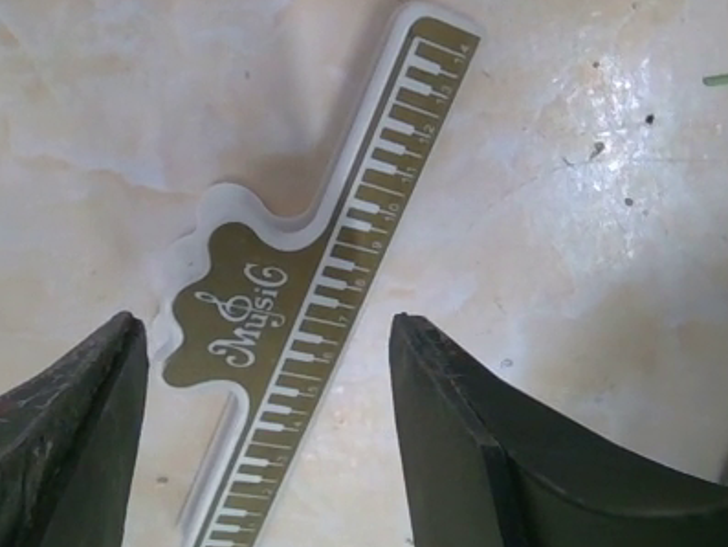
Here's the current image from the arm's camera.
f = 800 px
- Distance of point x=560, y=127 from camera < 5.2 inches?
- no
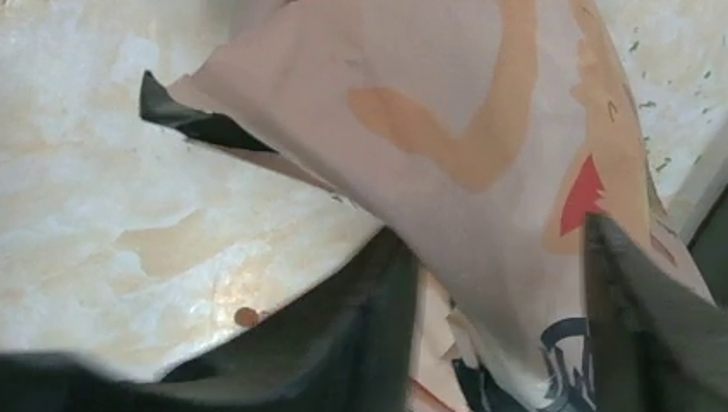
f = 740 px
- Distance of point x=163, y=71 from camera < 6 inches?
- no
